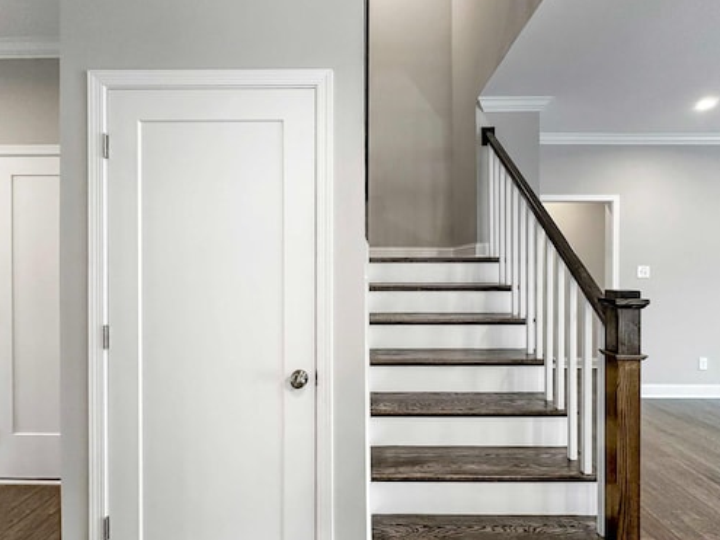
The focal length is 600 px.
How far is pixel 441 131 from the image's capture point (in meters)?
5.50

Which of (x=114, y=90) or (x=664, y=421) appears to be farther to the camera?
(x=664, y=421)

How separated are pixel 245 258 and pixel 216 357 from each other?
0.39m

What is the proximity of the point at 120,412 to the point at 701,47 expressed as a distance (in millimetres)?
3581

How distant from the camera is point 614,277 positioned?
592cm

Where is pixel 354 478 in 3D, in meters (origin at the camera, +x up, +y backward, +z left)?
(-0.77, -2.18, 0.02)

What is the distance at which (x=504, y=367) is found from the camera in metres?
3.17

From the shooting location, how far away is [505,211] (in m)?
4.08

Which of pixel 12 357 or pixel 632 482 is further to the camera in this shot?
pixel 12 357

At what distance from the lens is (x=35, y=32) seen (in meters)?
3.52

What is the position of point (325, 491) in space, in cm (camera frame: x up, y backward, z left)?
(-82, -217, 13)

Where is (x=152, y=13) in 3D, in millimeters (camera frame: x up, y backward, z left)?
(937, -2210, 765)

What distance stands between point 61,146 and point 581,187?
16.4 ft

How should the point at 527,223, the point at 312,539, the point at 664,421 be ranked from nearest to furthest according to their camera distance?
the point at 312,539
the point at 527,223
the point at 664,421

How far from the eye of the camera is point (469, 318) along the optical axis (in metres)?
3.65

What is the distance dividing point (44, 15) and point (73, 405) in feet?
7.72

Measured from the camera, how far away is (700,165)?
19.7 ft

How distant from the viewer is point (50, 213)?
3.62 metres

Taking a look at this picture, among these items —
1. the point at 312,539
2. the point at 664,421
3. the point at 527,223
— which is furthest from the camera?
the point at 664,421

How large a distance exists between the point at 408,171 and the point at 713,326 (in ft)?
11.1

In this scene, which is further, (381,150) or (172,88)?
(381,150)

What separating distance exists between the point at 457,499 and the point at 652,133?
471 cm

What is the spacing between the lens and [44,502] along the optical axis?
325cm
